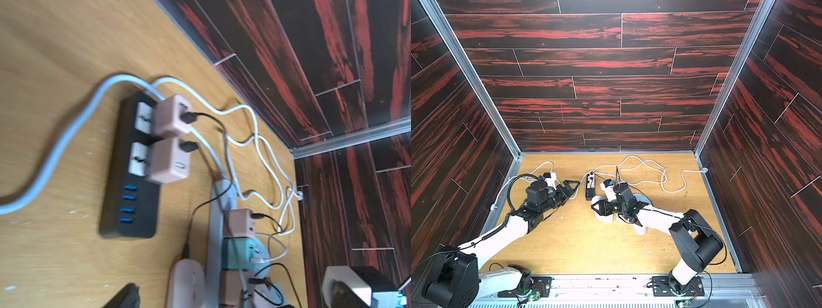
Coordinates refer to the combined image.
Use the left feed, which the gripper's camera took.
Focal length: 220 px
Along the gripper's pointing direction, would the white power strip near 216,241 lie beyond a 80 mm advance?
yes

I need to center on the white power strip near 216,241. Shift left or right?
left

